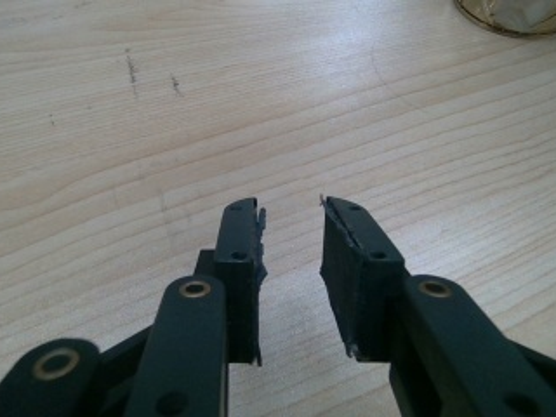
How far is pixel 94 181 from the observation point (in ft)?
0.521

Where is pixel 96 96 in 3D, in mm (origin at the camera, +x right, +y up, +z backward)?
(-93, 57, -185)

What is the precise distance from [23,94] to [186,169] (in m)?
0.101

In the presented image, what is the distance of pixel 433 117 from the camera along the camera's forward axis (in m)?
0.188

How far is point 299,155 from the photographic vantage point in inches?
6.77

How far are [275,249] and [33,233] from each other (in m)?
0.098

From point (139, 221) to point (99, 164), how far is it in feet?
0.122

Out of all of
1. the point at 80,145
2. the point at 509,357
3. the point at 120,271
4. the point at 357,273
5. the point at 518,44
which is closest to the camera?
the point at 509,357

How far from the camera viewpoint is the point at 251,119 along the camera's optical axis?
182 millimetres

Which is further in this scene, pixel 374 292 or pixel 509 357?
pixel 374 292

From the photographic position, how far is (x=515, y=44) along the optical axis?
22.0 cm

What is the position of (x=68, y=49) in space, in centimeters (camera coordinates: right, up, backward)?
(-11.8, 9.0, -20.3)

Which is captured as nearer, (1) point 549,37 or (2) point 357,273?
(2) point 357,273

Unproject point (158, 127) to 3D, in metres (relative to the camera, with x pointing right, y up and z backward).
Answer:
(-0.057, 0.039, -0.176)

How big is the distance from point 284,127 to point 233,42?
0.227ft

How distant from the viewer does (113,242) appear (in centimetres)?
14.5

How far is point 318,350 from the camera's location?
13.0cm

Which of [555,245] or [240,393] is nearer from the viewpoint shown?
[240,393]

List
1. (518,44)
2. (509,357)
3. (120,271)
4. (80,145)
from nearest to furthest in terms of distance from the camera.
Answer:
(509,357) < (120,271) < (80,145) < (518,44)

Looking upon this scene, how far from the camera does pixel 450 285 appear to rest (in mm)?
75

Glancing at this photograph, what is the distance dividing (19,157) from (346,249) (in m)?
0.159

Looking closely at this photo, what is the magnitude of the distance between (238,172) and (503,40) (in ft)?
0.571

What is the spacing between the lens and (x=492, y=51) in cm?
21.6
